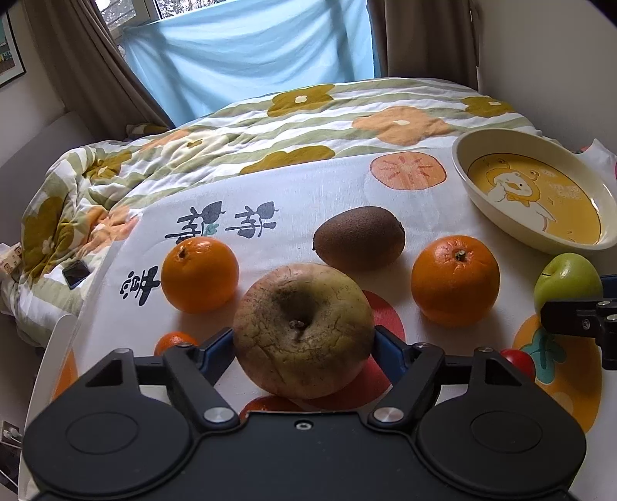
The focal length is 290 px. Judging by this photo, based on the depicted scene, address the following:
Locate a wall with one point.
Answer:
[559, 58]

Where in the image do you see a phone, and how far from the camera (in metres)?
[76,273], 0.634 metres

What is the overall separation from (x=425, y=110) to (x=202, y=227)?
0.853m

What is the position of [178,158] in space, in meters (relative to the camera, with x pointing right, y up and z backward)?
(-0.440, 0.384, -0.893)

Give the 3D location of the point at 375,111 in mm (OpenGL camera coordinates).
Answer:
(236, 517, -832)

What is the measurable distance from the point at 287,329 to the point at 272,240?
138 millimetres

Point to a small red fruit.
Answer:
(519, 362)

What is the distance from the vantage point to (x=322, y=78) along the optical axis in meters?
1.304

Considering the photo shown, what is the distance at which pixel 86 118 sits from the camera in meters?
1.135

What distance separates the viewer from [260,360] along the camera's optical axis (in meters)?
0.124

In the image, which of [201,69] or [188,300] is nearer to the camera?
[188,300]

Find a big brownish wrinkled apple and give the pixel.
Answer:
(303, 330)

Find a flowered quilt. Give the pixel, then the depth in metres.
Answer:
(270,127), 0.909 metres

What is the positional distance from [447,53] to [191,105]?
141.7 centimetres

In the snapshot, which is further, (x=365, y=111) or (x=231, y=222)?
(x=365, y=111)

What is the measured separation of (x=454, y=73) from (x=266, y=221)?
1.483 metres

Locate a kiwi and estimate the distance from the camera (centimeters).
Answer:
[359,238], 19.4 centimeters

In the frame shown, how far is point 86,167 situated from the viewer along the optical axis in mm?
859

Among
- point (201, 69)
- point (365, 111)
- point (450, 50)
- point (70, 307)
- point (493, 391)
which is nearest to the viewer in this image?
point (493, 391)

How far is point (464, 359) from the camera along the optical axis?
9.0 centimetres

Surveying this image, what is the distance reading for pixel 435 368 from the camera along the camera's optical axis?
0.083 metres

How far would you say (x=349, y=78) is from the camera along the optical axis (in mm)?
1312

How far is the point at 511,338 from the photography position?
14.9cm
